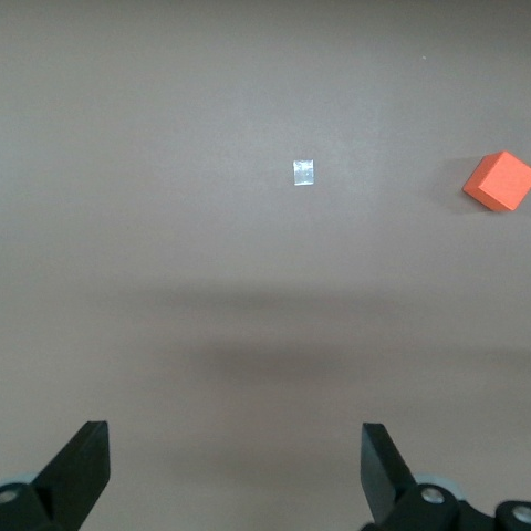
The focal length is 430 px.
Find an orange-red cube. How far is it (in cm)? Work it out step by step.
Position in the image: (501, 179)
Edge pixels: (478, 166), (523, 196)
Size in pixels = sqrt((523 - 478)**2 + (196 - 166)**2) = 54 px
True size ~ 6.0 cm
Depth = focal length * true size / size in pixels = 430 * 6.0 / 54 = 47.8 cm
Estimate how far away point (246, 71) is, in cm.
52.0
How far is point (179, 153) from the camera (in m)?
0.54
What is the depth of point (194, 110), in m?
0.53
